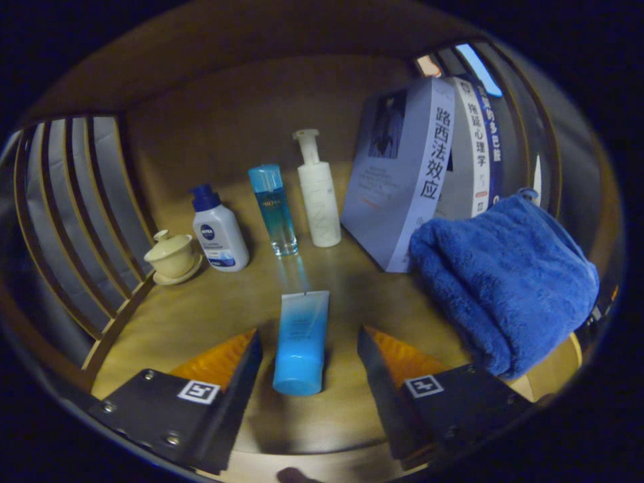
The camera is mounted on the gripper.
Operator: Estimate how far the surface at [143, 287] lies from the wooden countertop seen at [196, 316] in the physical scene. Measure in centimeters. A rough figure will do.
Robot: roughly 14cm
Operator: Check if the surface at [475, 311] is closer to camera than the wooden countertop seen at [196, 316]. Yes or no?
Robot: yes
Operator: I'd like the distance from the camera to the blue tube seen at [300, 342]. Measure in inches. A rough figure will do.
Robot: roughly 5in
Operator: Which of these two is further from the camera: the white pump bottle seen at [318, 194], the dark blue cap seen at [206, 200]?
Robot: the white pump bottle
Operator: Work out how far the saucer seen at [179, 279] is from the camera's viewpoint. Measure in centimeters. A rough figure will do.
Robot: roughly 26cm
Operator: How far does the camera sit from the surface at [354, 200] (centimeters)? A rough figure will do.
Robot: roughly 31cm
